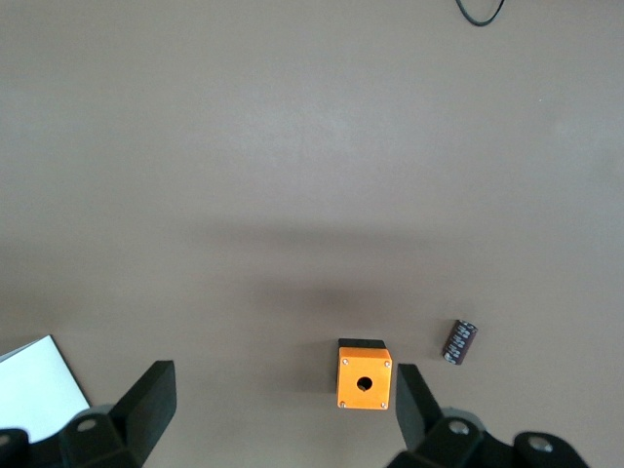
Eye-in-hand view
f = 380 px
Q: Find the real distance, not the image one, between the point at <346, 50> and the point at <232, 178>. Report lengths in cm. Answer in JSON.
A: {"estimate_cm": 23.9}
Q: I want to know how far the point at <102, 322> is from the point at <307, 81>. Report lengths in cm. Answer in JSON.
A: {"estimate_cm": 47.6}
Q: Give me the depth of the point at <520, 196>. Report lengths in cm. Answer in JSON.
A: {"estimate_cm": 54.6}
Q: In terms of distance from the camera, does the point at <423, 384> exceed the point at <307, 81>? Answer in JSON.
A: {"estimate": false}
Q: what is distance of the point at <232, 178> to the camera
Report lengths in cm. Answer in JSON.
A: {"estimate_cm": 54.4}
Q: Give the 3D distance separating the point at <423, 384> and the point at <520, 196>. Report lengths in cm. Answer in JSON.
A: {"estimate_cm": 50.6}
